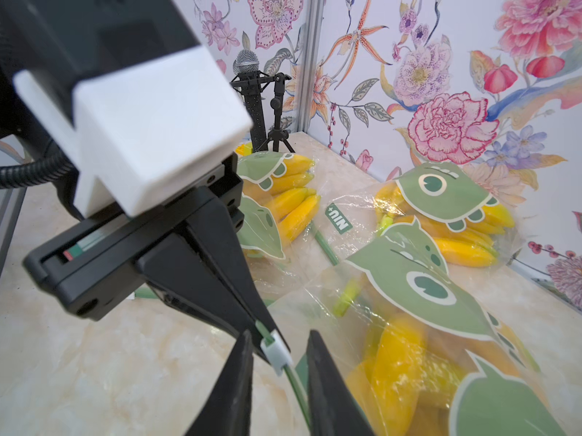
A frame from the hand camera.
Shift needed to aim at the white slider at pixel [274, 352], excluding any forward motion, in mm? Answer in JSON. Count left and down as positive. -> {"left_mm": 5, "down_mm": 12}
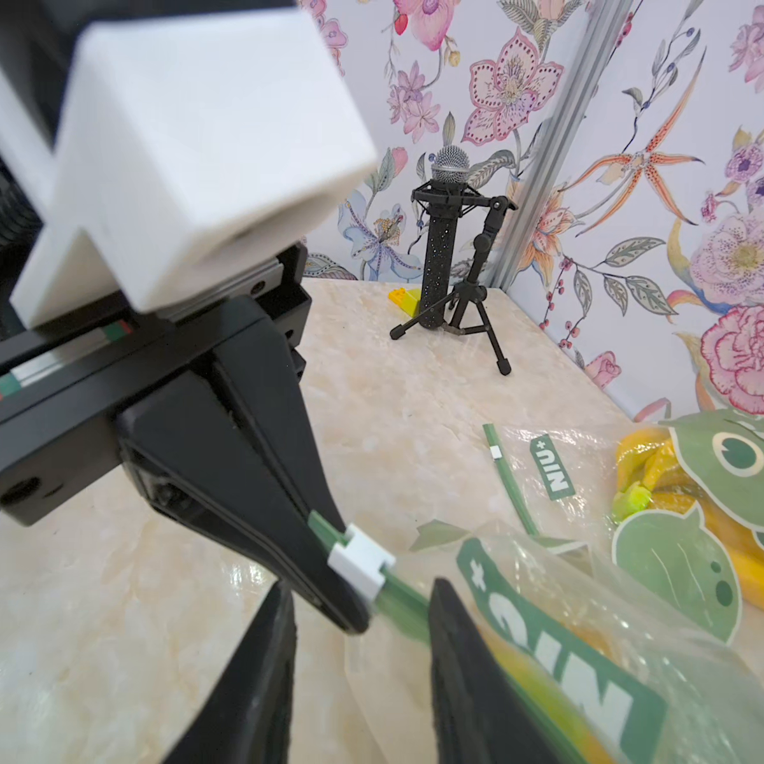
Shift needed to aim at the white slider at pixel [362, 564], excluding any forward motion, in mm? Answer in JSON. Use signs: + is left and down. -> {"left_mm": 2, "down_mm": 0}
